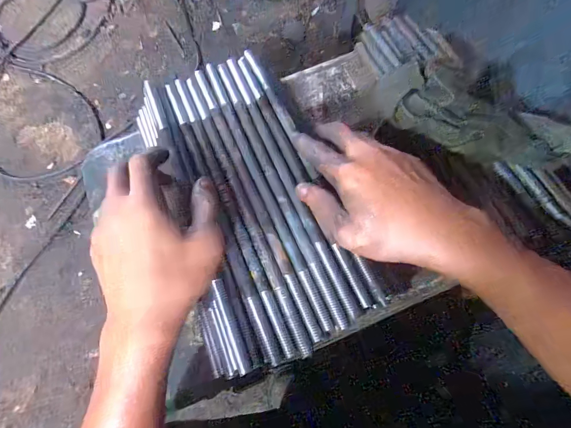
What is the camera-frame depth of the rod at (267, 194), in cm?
31.1
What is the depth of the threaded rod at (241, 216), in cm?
30.6
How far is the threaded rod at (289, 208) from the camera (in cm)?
31.7
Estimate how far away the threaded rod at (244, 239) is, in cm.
30.5
